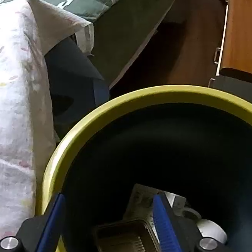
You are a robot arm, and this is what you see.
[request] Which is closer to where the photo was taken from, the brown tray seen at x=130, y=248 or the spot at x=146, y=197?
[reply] The brown tray seen at x=130, y=248 sits closer.
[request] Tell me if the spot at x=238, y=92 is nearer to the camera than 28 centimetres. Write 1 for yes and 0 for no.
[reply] 0
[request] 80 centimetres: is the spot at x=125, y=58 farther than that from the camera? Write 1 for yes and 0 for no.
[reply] 1
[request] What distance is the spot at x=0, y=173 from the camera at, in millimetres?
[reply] 141 millimetres.
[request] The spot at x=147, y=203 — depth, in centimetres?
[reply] Around 29.7 centimetres.
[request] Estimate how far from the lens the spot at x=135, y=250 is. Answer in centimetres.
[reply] I'd say 25.9 centimetres.
